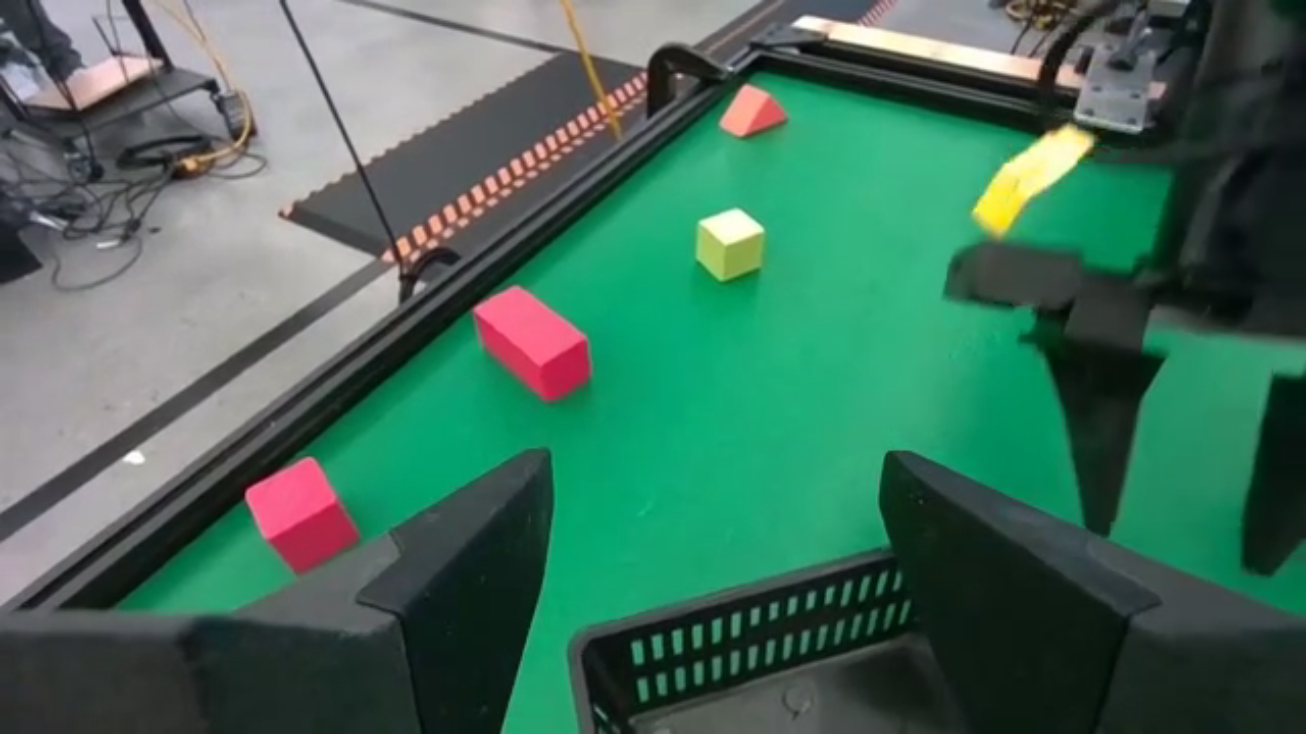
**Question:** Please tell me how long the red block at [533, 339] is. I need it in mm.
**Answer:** 69 millimetres

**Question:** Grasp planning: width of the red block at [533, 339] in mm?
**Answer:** 40 millimetres

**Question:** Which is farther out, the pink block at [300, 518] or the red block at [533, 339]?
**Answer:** the red block

